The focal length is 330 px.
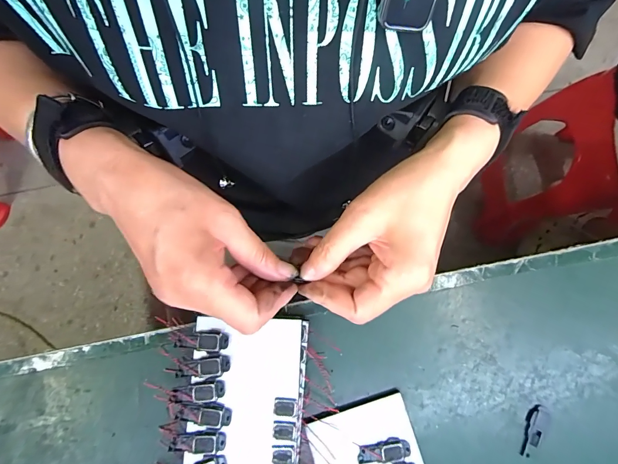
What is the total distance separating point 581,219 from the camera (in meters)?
0.814

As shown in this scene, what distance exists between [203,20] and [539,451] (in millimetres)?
375

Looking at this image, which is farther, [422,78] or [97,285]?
[97,285]

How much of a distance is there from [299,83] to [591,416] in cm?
33.8

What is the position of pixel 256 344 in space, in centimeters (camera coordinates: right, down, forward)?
(-4.1, 8.7, 25.8)

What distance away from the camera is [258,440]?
242 millimetres

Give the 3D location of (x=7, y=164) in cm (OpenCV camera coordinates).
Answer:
(-93.2, -21.0, 102.7)

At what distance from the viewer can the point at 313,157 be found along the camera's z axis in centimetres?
23.8

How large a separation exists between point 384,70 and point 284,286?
14.7cm

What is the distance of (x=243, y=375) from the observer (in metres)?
0.251

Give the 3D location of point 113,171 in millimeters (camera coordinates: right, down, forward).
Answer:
(-115, -35, 195)

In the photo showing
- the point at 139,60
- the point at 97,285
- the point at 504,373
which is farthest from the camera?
the point at 97,285

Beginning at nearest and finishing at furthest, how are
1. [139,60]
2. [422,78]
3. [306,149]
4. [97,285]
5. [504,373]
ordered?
[139,60], [422,78], [306,149], [504,373], [97,285]

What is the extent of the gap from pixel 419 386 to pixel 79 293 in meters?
1.024

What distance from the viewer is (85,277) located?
978 mm

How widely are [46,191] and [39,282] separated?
276 mm

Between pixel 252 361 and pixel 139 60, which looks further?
pixel 252 361

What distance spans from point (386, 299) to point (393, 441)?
13.5cm

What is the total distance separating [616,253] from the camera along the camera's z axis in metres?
0.283

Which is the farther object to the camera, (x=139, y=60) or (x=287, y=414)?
(x=287, y=414)

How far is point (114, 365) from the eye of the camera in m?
0.277

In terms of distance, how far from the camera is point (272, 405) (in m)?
0.246

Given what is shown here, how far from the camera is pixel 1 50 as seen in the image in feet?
0.778
